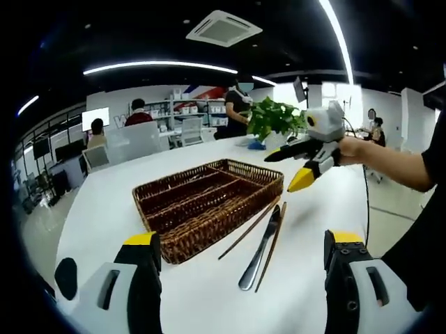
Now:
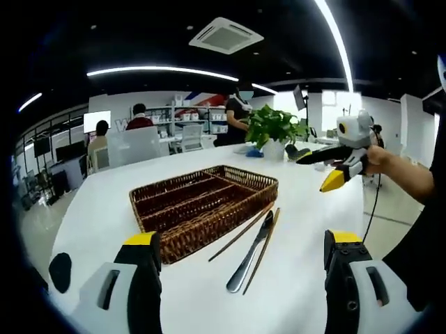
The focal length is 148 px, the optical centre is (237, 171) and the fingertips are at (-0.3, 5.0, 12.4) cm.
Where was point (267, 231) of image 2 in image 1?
[276, 225]
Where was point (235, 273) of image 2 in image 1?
[246, 270]
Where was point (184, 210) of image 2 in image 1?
[190, 207]
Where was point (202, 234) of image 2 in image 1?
[211, 231]
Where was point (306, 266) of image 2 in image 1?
[315, 261]
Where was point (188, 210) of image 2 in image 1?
[194, 206]
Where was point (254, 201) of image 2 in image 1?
[261, 196]
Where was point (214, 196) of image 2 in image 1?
[220, 191]
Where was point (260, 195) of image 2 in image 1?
[266, 190]
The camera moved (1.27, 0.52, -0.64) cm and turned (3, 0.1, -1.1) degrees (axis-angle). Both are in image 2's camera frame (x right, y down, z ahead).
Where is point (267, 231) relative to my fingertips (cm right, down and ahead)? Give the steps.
Same point in image 1: (276, 225)
Lens distortion: small
Without the rotation = (276, 225) rotated by (-3, -0.1, 1.1) degrees = (275, 235)
Shift in x = 275 − 267 = 8 px, too small to triangulate
Depth by eye ≈ 27.0 cm
Right of the camera ≈ 6.1 cm
Down from the camera ≈ 11.8 cm
Offset = (right, down, depth) − fingertips = (6.1, 11.8, 27.0) − (-0.3, 5.0, 12.4) = (6.4, 6.8, 14.6) cm
If I closed now, would that point be between the fingertips? no
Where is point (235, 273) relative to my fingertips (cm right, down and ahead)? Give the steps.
Same point in image 1: (246, 270)
Lens distortion: too large to triangulate
Depth by eye ≈ 17.8 cm
Right of the camera ≈ -0.3 cm
Down from the camera ≈ 14.9 cm
Offset = (right, down, depth) − fingertips = (-0.3, 14.9, 17.8) − (-0.3, 5.0, 12.4) = (0.0, 9.9, 5.4) cm
If I closed now, would that point be between the fingertips? no
